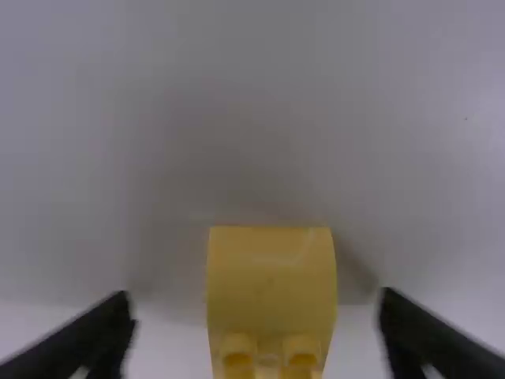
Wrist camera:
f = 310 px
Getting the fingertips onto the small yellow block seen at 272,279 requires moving 4 mm right, 21 mm up and 12 mm back.
